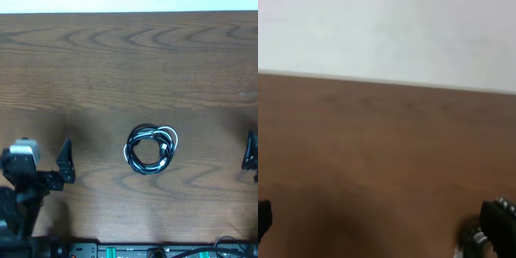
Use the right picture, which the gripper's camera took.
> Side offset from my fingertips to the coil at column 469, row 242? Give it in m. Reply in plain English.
To be in line with the coil at column 469, row 242, the fingertips should slide 0.132 m to the right.
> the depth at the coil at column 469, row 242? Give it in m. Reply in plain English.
The range from the camera to the coil at column 469, row 242 is 0.329 m.
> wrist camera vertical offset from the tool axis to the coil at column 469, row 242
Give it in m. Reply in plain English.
The up/down move of the end effector in its own frame that lines it up with the coil at column 469, row 242 is 0.218 m down.
